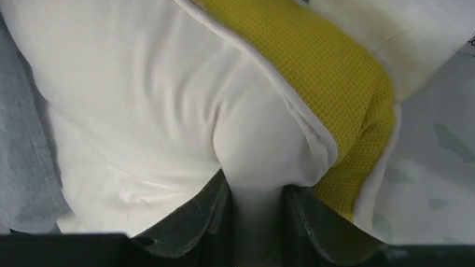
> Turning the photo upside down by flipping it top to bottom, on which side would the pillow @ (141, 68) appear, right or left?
left
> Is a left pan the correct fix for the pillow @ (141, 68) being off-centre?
yes
